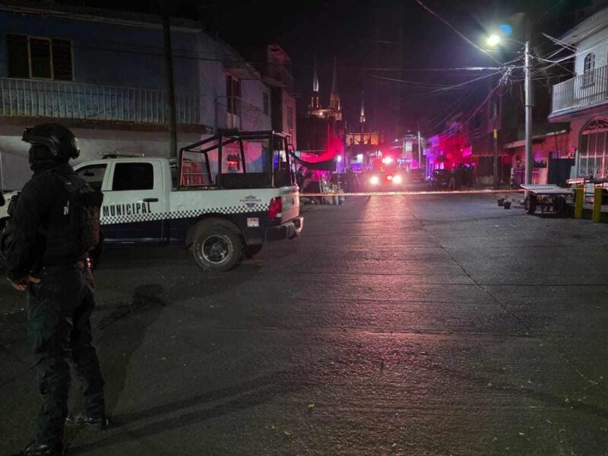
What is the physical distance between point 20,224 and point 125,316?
10.9 ft

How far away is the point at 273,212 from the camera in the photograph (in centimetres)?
837

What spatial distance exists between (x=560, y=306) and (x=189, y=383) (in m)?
4.69

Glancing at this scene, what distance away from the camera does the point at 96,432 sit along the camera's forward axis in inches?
132

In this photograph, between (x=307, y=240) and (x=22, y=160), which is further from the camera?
(x=22, y=160)

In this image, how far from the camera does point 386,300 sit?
6598 millimetres

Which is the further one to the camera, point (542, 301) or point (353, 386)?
point (542, 301)

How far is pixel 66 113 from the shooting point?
17031mm

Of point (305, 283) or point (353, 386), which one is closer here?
point (353, 386)

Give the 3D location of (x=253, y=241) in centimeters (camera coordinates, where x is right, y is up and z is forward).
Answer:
(-86, -23, 852)

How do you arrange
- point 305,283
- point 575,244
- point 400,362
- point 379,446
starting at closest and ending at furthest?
1. point 379,446
2. point 400,362
3. point 305,283
4. point 575,244

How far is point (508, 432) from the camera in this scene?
3287 mm

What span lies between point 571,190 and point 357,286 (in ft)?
40.5

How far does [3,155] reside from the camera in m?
16.8

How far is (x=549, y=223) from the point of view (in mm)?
15047

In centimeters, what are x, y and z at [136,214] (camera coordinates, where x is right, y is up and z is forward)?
(-287, 23, 861)

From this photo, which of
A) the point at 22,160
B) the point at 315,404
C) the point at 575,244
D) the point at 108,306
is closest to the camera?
the point at 315,404

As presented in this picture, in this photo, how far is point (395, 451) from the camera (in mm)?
3096

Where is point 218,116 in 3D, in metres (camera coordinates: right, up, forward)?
(-3.58, 4.66, 21.02)

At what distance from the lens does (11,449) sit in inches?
124

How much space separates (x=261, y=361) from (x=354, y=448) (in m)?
1.61

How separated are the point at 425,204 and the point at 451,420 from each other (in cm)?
1948

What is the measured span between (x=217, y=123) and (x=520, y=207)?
42.3ft
